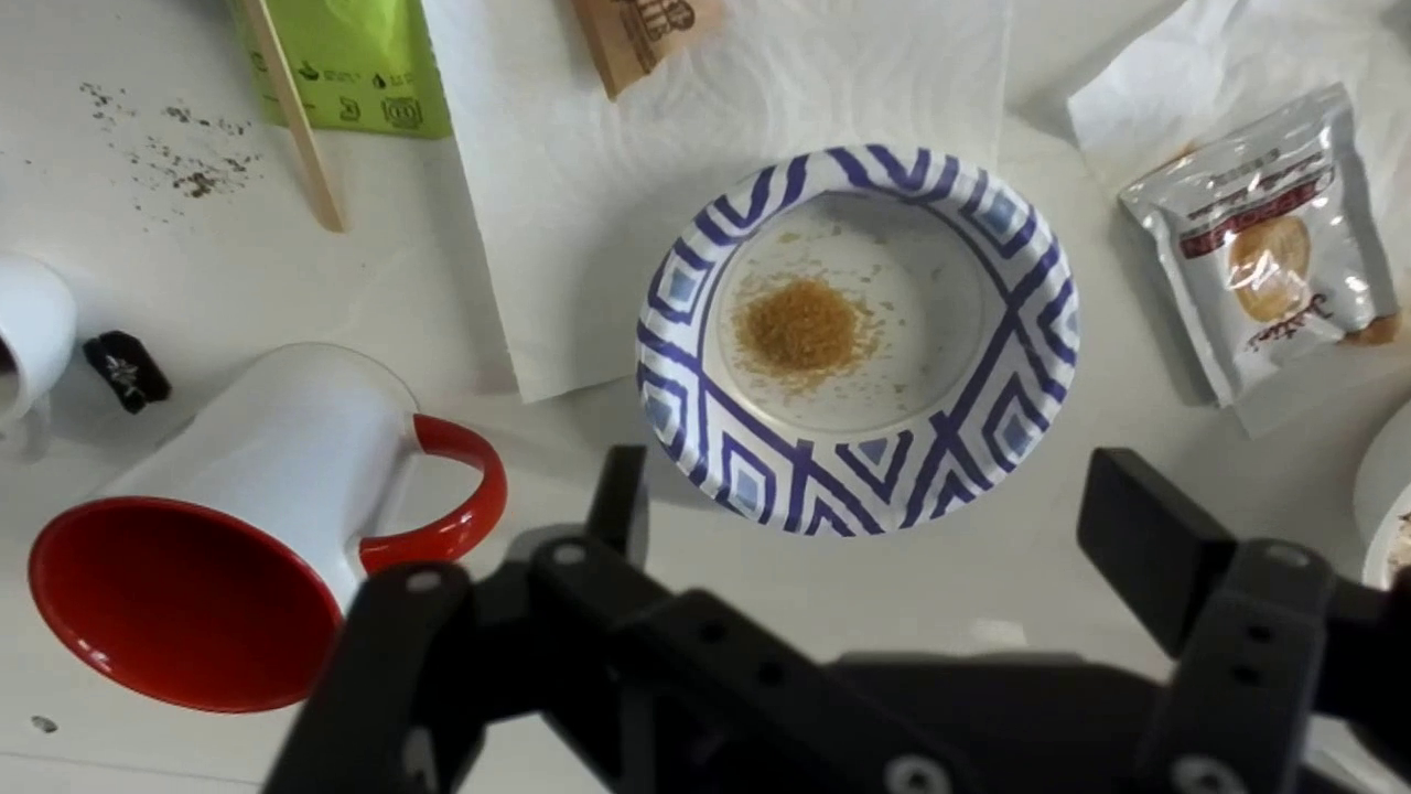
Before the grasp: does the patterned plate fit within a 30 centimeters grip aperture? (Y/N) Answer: Y.
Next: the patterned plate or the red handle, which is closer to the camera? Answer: The red handle.
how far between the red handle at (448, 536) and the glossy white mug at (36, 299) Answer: Approximately 16.9 centimeters.
